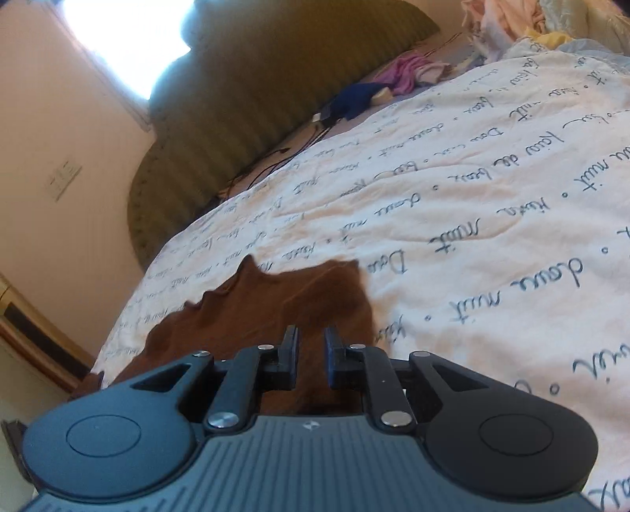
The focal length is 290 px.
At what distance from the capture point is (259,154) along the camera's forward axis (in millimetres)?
1079

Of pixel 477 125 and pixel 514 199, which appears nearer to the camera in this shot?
pixel 514 199

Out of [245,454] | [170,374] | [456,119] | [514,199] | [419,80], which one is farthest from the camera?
[419,80]

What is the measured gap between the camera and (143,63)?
2.714ft

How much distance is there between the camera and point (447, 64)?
0.614 metres

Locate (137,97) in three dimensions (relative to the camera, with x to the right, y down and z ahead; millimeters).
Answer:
(-663, -638, 853)

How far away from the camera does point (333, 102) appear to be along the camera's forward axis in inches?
32.78

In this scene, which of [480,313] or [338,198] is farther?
[338,198]

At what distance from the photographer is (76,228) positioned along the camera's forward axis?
84.3 centimetres

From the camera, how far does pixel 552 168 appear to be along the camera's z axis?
0.163 m

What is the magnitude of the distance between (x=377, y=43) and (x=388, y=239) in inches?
57.85

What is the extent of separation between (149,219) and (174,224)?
9.7 centimetres

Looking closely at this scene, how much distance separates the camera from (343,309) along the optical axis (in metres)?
0.204

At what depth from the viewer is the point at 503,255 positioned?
161mm

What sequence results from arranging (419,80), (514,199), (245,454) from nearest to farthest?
(245,454) → (514,199) → (419,80)

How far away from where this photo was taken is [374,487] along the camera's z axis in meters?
0.038

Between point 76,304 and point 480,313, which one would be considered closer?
point 480,313

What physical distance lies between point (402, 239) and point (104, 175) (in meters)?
1.096

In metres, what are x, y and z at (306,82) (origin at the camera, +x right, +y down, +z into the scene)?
(-0.018, -0.767, 1.079)

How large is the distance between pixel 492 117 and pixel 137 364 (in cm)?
56.7

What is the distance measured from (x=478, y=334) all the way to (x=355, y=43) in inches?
58.34

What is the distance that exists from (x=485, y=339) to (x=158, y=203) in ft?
3.543

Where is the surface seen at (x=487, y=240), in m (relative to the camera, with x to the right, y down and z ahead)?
(0.122, -0.017, 0.176)
